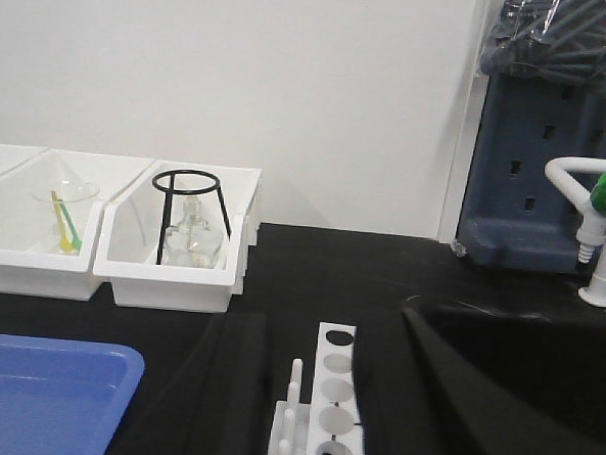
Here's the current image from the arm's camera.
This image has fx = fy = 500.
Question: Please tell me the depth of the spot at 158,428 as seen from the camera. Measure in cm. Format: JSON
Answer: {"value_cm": 7.5}

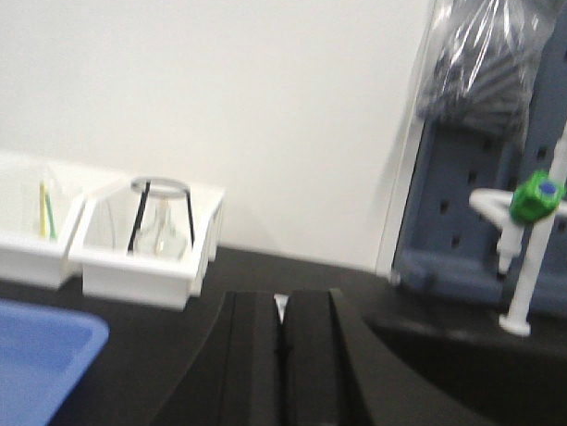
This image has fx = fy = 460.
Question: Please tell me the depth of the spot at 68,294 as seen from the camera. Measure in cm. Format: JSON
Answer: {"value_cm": 57.3}

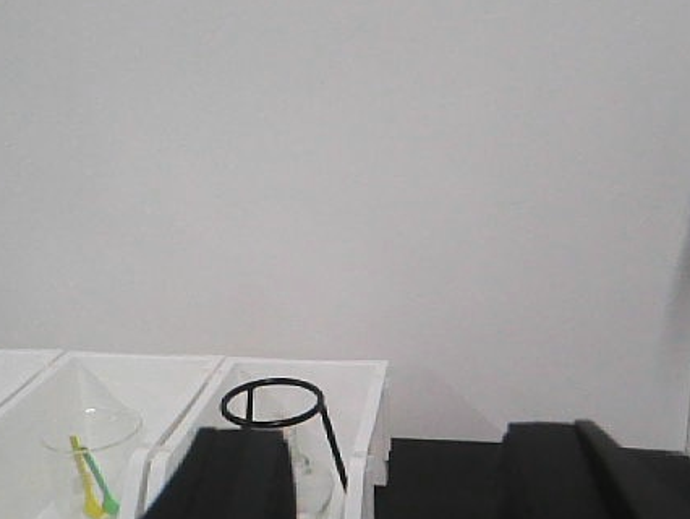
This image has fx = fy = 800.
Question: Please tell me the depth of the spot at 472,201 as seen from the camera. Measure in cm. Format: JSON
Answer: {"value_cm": 74.2}

